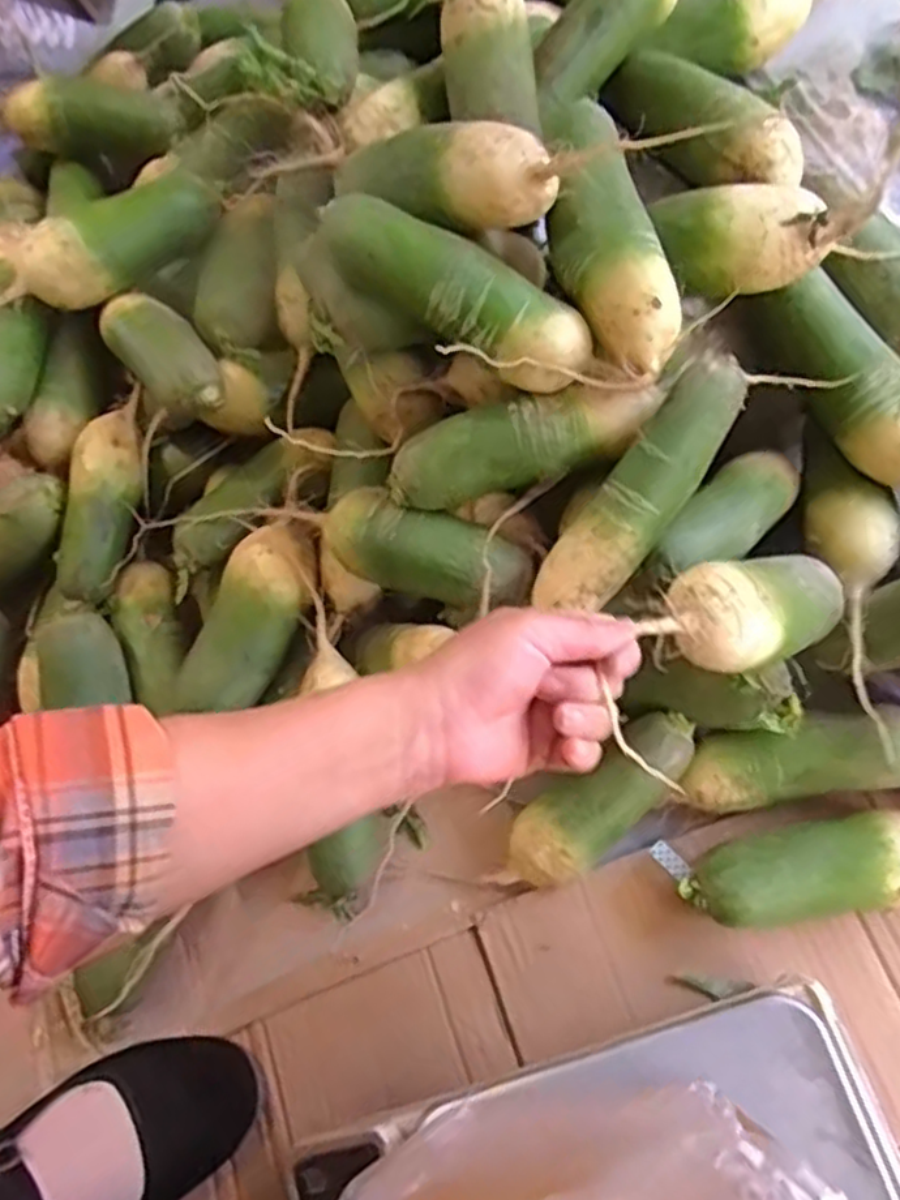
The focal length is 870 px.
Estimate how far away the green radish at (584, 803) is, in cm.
56.5
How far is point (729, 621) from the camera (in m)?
0.466
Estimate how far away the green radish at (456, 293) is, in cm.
50.5
